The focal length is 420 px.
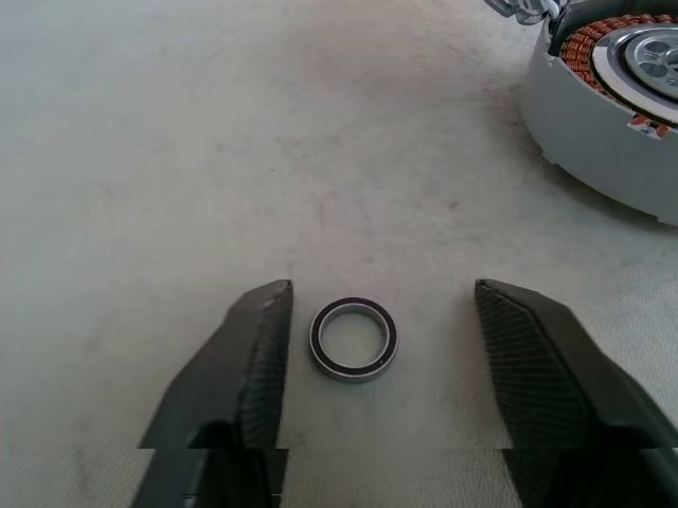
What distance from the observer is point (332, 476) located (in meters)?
0.08

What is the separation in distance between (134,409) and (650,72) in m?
0.16

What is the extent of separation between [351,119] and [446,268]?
0.07m

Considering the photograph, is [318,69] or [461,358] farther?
[318,69]

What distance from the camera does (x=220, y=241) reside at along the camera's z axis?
0.11 meters

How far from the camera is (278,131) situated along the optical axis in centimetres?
14.2

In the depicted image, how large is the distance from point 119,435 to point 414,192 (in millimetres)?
97

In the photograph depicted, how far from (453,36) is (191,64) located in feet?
0.37

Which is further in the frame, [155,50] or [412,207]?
[155,50]

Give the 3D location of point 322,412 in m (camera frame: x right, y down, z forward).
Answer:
(-0.004, 0.033, 0.089)

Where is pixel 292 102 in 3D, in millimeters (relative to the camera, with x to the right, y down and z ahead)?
(-18, -57, 152)

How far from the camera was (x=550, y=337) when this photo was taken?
0.237 feet

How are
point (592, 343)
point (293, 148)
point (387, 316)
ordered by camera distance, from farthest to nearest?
point (293, 148)
point (387, 316)
point (592, 343)

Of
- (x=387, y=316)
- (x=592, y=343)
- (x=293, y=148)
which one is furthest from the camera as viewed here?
(x=293, y=148)

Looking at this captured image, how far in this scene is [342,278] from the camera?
10.7cm

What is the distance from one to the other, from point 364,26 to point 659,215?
0.14 meters

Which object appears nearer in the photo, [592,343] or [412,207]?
[592,343]

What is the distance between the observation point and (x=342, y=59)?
0.17 m

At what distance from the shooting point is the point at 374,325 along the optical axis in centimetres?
10.0

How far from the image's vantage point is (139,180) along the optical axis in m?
0.13

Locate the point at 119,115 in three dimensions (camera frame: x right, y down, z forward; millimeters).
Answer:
(-80, -51, 147)

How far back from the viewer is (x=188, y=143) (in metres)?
0.14
